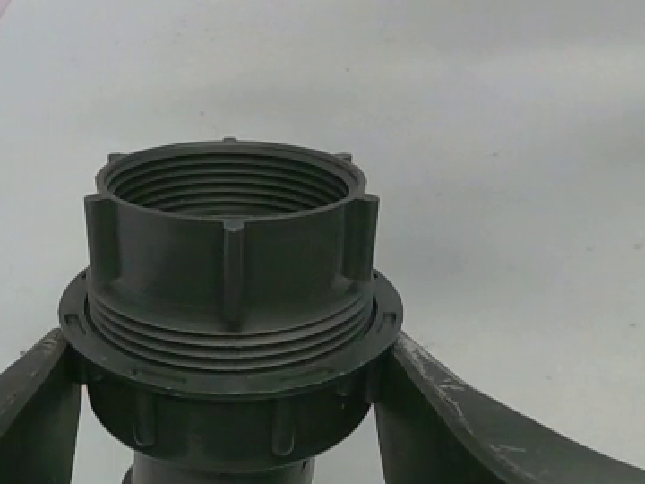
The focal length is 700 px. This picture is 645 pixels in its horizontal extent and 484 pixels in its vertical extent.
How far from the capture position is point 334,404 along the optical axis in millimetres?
125

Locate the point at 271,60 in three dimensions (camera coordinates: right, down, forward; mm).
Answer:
(-36, -126, 487)

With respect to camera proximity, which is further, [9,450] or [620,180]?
[620,180]

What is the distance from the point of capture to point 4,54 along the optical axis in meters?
0.610

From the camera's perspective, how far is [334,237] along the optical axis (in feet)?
0.390

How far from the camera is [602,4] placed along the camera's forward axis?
41.8 centimetres

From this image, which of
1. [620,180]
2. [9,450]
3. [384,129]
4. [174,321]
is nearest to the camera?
[9,450]

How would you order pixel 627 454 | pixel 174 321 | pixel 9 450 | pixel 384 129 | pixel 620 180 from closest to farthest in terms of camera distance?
pixel 9 450
pixel 174 321
pixel 627 454
pixel 620 180
pixel 384 129

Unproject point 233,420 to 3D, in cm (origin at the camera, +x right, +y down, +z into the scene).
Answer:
(-1.5, 3.0, 11.7)

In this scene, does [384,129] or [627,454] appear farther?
[384,129]

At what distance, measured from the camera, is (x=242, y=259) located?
11.0 centimetres

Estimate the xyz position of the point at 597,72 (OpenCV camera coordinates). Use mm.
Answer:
(146, -91, 395)

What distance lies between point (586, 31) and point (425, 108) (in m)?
0.097

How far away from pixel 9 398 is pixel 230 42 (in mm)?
447

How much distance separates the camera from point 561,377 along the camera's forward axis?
320 millimetres

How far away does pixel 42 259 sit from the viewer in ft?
1.528

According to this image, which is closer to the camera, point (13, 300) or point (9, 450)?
point (9, 450)

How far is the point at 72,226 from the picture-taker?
471 millimetres

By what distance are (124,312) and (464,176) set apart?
0.976 feet

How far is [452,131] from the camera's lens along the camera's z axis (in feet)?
1.334

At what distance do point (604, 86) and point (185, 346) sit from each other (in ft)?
1.110

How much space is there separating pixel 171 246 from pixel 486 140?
12.28 inches

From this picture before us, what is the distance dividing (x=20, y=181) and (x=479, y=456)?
1.642 ft
